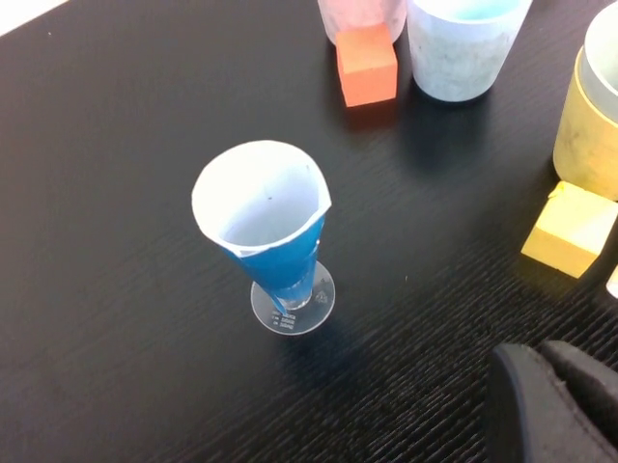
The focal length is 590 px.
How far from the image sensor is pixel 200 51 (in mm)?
474

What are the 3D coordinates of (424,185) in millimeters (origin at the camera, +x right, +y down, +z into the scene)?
(76, -35, 394)

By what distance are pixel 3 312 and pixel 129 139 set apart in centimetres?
14.8

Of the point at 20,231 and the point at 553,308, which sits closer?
the point at 553,308

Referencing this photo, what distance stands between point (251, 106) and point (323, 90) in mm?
56

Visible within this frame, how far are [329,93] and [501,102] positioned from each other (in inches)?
4.86

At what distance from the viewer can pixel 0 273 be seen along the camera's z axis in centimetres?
39.4

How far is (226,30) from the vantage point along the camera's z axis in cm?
48.2

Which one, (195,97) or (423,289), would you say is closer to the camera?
(423,289)

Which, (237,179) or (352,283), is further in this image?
(352,283)

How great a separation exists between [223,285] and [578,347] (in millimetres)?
213

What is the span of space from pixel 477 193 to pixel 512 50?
130mm

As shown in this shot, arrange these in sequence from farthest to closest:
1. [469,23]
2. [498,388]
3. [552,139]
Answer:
[552,139] > [469,23] > [498,388]

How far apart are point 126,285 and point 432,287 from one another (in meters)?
0.194

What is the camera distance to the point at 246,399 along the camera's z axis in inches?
13.30

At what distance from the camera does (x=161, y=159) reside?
426 mm

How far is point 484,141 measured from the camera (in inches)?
15.97

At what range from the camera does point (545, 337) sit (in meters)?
0.339

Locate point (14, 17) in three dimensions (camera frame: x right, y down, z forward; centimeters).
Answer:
(-25.7, -19.1, 51.4)

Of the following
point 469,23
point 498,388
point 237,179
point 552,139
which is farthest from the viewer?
point 552,139

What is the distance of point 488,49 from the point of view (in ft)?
1.198

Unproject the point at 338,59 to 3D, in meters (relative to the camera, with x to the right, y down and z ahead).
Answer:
(0.019, -0.127, 0.420)

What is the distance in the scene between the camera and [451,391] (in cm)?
32.9
